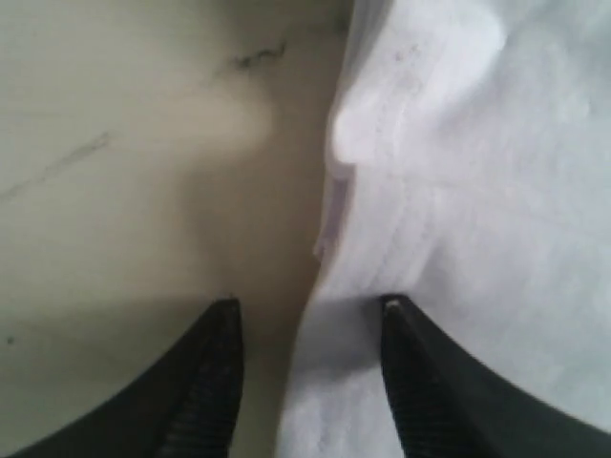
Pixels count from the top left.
Roughly how far is the spot at (445, 285) from the spot at (301, 139) in the actual scene? A rough figure will do. Write numbers in words.
Answer:
fifty-four millimetres
So how far away from us is the spot at (445, 285) in this picture? A rough figure will do. Write numbers in words.
Answer:
one hundred twenty-four millimetres
So how far away from us is the spot at (131, 149) in this picture? A rough figure will do. Write numbers in words.
Answer:
one hundred fourteen millimetres
